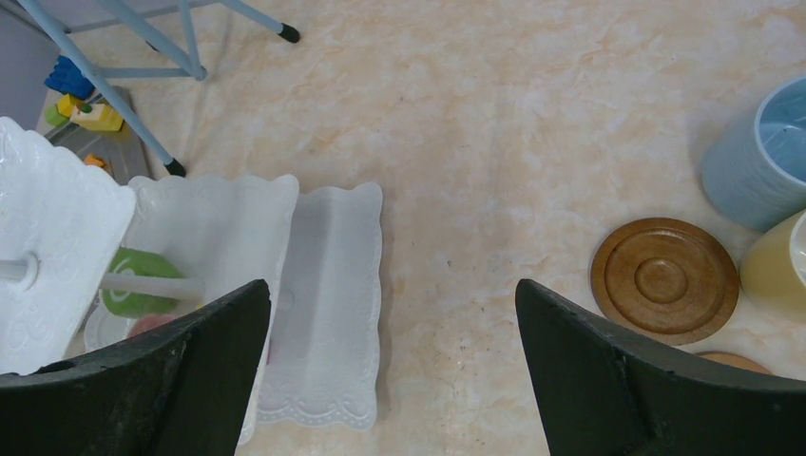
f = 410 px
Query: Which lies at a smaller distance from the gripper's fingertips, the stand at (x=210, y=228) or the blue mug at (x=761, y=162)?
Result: stand
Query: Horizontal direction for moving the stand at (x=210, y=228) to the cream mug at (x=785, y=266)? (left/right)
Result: right
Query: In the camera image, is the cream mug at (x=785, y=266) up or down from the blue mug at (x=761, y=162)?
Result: down
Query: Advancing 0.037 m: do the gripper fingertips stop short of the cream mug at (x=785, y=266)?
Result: Yes.
